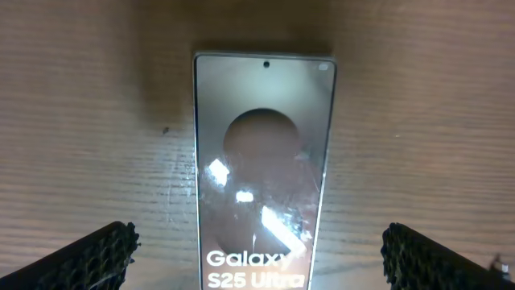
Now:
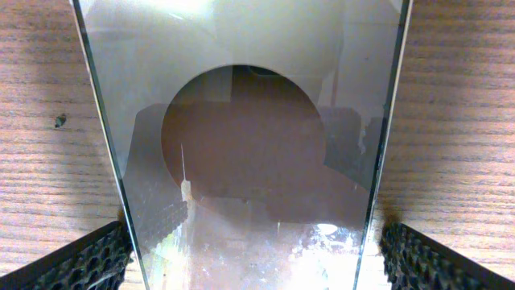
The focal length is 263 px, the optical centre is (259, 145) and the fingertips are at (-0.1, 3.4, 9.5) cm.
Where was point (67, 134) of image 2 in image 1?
[167, 138]
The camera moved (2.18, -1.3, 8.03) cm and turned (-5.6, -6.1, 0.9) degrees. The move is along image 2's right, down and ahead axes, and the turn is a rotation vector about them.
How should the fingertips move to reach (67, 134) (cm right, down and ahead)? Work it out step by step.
In image 1: (167, 138)
Lens distortion: small
Corrected for the turn = (167, 138) rotated by (5.6, 6.1, -0.9) degrees = (197, 114)
Shift in x = 197 - 67 = 130 px
Pixels from centre = 197 - 259 = -62 px
Depth = (focal length × move right - pixels from centre × move ahead) / shift = (263 × 2.18 - (-62) × 8.03) / 130 = (573.34 - (-497.86)) / 130 = 1071.2 / 130 = 8.2 cm
Right of the camera = (x - centre x) × depth / focal length = (67 - 259) × 8.2 / 263 = -6.0 cm
Down from the camera = (y - centre y) × depth / focal length = (134 - 145) × 8.2 / 263 = -0.3 cm
Offset = (right, down, depth) - fingertips = (-6.0, -0.3, 8.2) - (-0.1, 3.4, 9.5) = (-5.9, -3.7, -1.3) cm
Between the fingers? no
